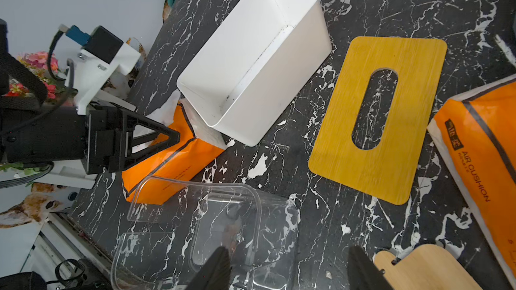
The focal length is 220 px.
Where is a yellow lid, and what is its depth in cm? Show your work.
Pixel: (379, 118)
Opposite edges: (356, 189), (398, 38)
Span in pixels = √((398 − 356)² + (189 − 38)²) = 157 px
Real span ≈ 20.9 cm
Depth = focal length × real span ÷ span in pixels = 220 × 20.9 ÷ 157 = 29.3 cm
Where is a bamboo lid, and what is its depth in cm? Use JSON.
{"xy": [437, 275], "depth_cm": 21.3}
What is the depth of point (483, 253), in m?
0.209
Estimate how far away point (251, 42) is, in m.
0.402
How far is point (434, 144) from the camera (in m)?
0.256
